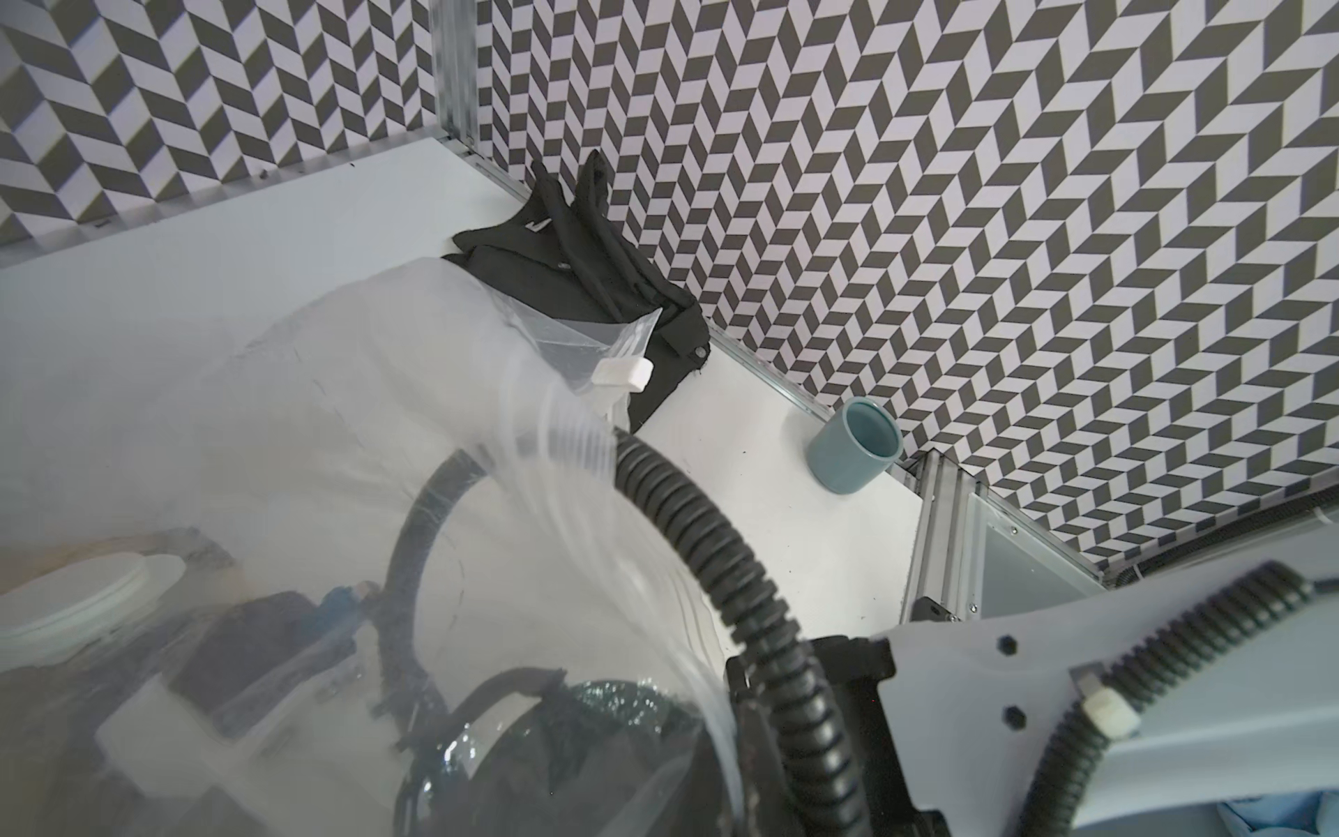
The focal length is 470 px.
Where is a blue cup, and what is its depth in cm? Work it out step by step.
Position in the image: (853, 448)
Edges: (819, 481), (888, 412)
Apparent size = sqrt((888 - 819)^2 + (481 - 412)^2) = 98 px
Real size: about 9.8 cm
Distance from the camera = focal length * real size / apparent size = 470 * 9.8 / 98 = 47.0 cm
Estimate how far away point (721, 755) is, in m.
0.08
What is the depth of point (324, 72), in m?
0.43
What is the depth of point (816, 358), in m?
0.59
